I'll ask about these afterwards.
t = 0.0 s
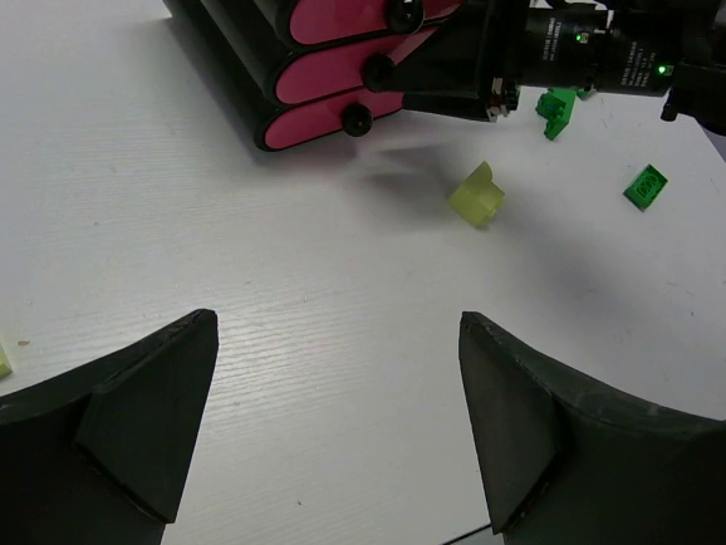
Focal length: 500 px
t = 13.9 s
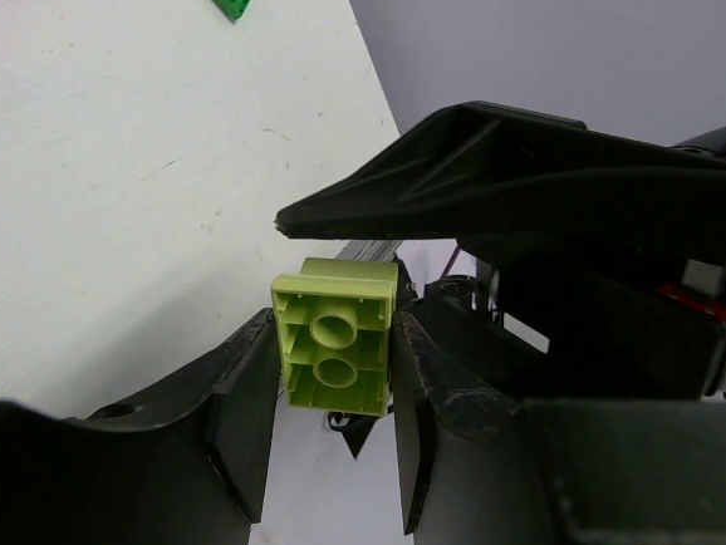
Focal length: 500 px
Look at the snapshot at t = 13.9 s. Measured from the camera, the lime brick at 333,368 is 15.0 cm away.
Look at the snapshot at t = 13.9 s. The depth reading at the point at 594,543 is 3.1 cm.
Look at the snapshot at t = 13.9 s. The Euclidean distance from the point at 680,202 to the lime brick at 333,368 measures 10.1 cm.
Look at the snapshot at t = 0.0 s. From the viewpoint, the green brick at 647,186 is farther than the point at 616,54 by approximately 25.3 cm.
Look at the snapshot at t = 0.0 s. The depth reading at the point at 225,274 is 39.2 cm.
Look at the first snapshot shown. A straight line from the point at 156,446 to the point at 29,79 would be 43.7 cm long.
